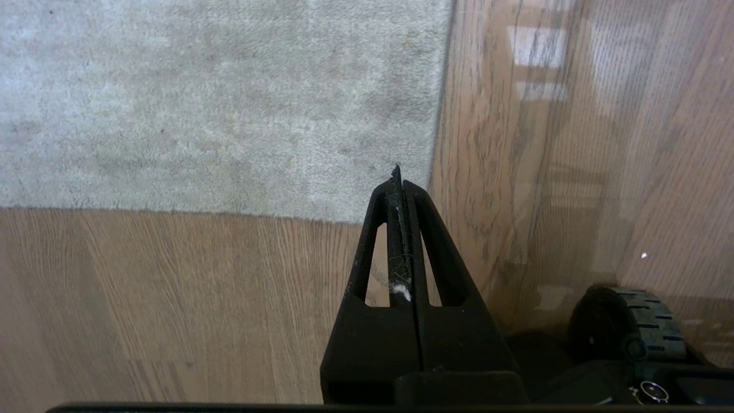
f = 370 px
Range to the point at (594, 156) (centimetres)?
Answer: roughly 46.1 centimetres
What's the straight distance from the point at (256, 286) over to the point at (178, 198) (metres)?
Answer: roughly 0.169 metres
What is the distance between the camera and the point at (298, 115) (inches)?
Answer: roughly 17.3 inches
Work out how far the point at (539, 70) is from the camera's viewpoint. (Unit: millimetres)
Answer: roughly 423 millimetres
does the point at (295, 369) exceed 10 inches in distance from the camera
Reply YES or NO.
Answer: YES
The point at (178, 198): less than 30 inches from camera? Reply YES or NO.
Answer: YES
